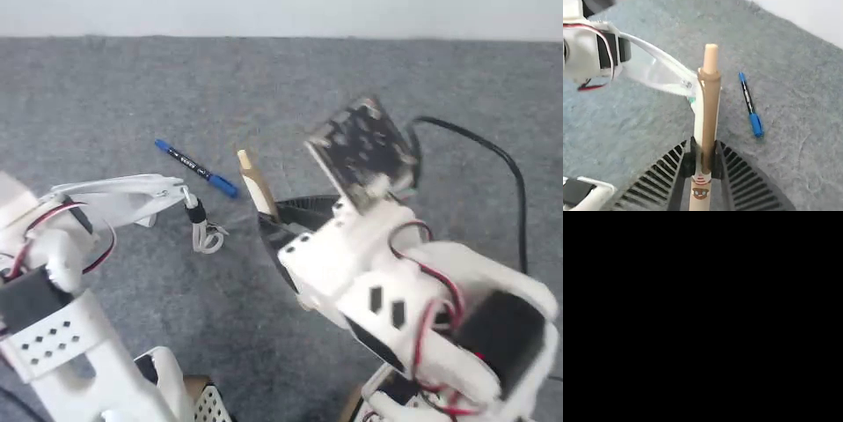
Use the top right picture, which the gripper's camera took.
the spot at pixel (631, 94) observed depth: 55.7 cm
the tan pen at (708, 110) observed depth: 12.2 cm
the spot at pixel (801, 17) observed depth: 57.4 cm
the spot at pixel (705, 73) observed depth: 11.6 cm
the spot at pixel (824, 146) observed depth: 42.0 cm
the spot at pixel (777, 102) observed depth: 48.9 cm
